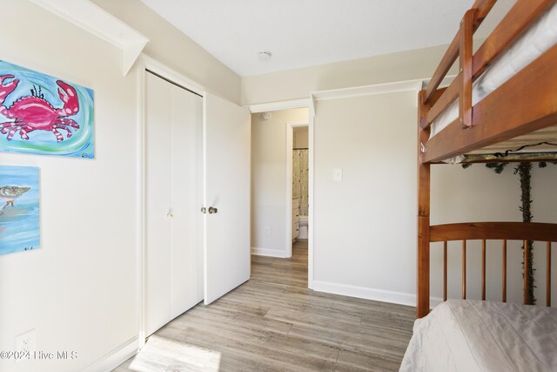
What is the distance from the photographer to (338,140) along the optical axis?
2527 millimetres

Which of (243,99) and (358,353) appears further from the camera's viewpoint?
(243,99)

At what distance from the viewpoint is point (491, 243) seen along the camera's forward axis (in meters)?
2.08

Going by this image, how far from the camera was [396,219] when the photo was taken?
7.64 ft

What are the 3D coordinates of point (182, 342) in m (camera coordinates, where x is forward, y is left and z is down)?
(1.74, 0.68, 1.11)

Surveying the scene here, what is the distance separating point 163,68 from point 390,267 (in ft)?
8.54

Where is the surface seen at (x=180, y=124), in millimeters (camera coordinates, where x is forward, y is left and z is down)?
(2059, 824, -520)

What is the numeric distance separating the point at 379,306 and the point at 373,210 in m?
0.88

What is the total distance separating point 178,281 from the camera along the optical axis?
6.75 ft

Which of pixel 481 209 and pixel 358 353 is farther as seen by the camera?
pixel 481 209

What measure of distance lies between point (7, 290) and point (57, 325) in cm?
31

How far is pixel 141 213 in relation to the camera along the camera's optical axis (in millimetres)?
1689

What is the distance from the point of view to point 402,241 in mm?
2312

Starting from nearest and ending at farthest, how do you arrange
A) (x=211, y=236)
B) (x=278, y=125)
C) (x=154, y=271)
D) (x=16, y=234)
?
(x=16, y=234) → (x=154, y=271) → (x=211, y=236) → (x=278, y=125)

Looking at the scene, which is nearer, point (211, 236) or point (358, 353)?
point (358, 353)

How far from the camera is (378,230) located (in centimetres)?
239

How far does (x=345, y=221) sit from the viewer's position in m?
2.50

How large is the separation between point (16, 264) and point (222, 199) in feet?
4.77

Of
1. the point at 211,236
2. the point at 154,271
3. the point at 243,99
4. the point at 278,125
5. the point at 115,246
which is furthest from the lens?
the point at 278,125

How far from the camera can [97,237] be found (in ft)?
4.74

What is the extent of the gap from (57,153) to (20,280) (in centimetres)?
61

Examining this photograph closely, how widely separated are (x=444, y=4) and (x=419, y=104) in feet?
2.92

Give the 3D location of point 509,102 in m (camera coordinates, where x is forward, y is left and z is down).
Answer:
(0.53, -0.50, -0.18)
